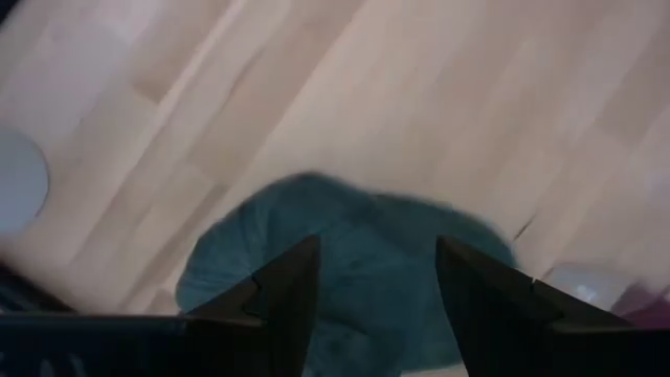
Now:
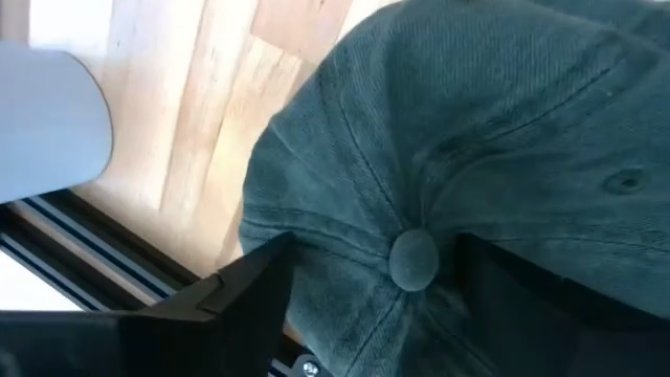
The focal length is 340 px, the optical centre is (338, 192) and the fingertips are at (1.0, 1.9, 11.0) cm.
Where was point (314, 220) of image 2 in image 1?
[220, 276]
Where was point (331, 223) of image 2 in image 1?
[229, 276]
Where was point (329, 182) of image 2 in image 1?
[234, 258]
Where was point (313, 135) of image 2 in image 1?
[231, 238]
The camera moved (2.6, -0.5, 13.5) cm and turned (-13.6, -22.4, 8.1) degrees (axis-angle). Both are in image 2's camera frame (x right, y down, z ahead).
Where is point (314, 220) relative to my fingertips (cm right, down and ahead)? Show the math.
Match in image 1: (220, 276)
Lens distortion: small
Without the rotation = (220, 276) rotated by (13.6, 22.4, -8.1) degrees = (365, 196)
Shift in x = 365 - 314 = 51 px
Pixels from centre = 365 - 338 = 27 px
Depth = (focal length * move right - pixels from centre * move ahead) / shift = (340 * 2.6 - 27 * 13.5) / 51 = (884 - 364.5) / 51 = 519.5 / 51 = 10.2 cm
Right of the camera = (x - centre x) * depth / focal length = (314 - 338) * 10.2 / 340 = -0.7 cm
Down from the camera = (y - centre y) * depth / focal length = (220 - 192) * 10.2 / 340 = 0.8 cm
Offset = (right, down, depth) - fingertips = (-0.7, 0.8, 10.2) - (1.0, 1.9, 11.0) = (-1.7, -1.1, -0.8) cm
Between the fingers? maybe
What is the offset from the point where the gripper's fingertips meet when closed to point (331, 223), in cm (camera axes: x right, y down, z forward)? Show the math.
Match in image 1: (229, 276)
Lens distortion: small
Without the rotation = (229, 276) rotated by (13.6, 22.4, -8.1) degrees = (373, 196)
Shift in x = 373 - 331 = 42 px
Pixels from centre = 373 - 338 = 35 px
Depth = (focal length * move right - pixels from centre * move ahead) / shift = (340 * 2.6 - 35 * 13.5) / 42 = (884 - 472.5) / 42 = 411.5 / 42 = 9.8 cm
Right of the camera = (x - centre x) * depth / focal length = (331 - 338) * 9.8 / 340 = -0.2 cm
Down from the camera = (y - centre y) * depth / focal length = (223 - 192) * 9.8 / 340 = 0.9 cm
Offset = (right, down, depth) - fingertips = (-0.2, 0.9, 9.8) - (1.0, 1.9, 11.0) = (-1.2, -1.0, -1.2) cm
Between the fingers? maybe
